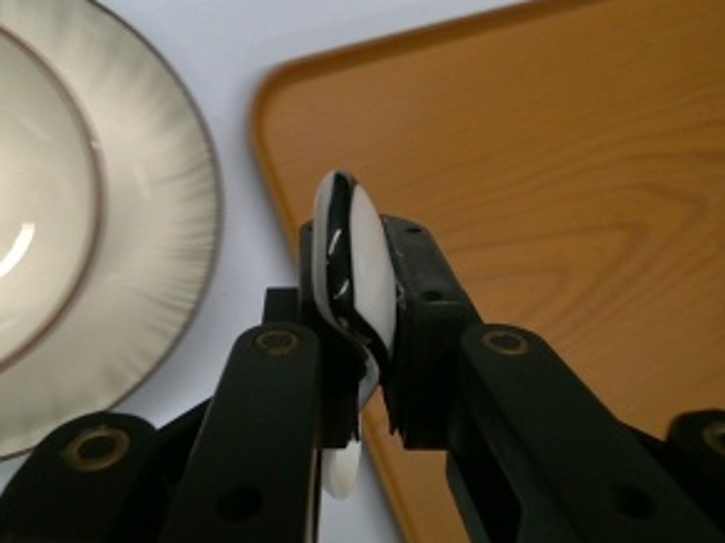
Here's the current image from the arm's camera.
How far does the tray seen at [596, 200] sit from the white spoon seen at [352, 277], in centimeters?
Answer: 26.3
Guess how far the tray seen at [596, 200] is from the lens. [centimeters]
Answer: 30.9
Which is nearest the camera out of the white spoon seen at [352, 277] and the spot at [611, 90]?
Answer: white spoon seen at [352, 277]
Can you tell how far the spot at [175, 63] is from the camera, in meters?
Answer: 0.232
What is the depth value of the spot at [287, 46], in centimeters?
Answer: 25.3
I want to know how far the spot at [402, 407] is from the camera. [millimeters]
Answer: 88
